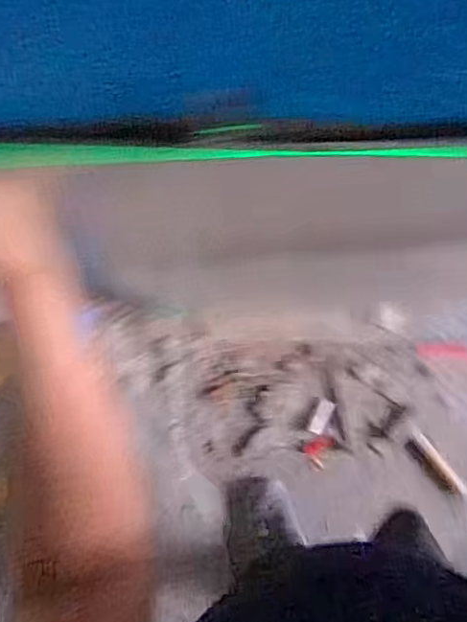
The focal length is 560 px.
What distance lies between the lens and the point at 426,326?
1287mm

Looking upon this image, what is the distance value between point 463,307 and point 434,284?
7.9cm

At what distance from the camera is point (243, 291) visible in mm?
1326

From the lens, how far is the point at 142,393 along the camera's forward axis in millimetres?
1300

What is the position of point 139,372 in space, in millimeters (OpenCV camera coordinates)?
(-211, 136, 1301)

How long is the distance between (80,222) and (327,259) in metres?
0.558

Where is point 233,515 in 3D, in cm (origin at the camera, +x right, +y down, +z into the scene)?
(0.2, 45.0, 131.2)

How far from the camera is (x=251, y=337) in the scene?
4.389ft

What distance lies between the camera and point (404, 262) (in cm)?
126.4

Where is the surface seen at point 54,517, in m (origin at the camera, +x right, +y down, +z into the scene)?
(-0.105, 0.120, 0.352)

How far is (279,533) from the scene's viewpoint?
128.7 cm

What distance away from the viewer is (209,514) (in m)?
1.307

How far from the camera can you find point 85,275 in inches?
47.91

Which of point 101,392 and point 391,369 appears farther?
point 391,369

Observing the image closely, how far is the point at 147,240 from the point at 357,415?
62.9cm

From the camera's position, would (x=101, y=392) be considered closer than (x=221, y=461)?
Yes

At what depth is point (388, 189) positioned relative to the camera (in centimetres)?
121.3

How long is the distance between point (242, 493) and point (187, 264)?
0.532 m

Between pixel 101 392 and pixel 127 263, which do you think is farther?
pixel 127 263

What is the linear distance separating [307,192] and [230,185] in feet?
0.577
